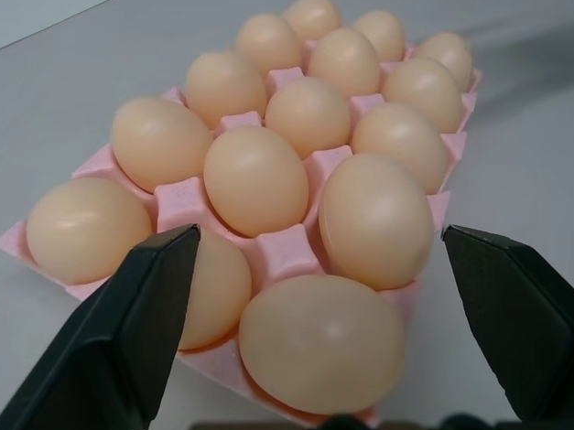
Along the camera's viewing axis, the eggs located at <254, 180> are 0.122 metres out.
The estimated distance from the spot at <554, 300> to the eggs located at <254, 180> is 0.087 metres.
The camera depth at the spot at <44, 252> is 0.112 metres.
Of the spot at <409, 102> and the spot at <277, 217>, the one nearer the lens is the spot at <277, 217>.
distance from the spot at <70, 13> to the spot at <228, 306> is roughly 0.284 metres
From the look of it, the spot at <554, 300> is 0.063 metres from the camera.
A straight line from the spot at <277, 217> to the spot at <192, 344> would be 0.051 metres long.
The range from the camera to the spot at <192, 344> is 0.100 metres.
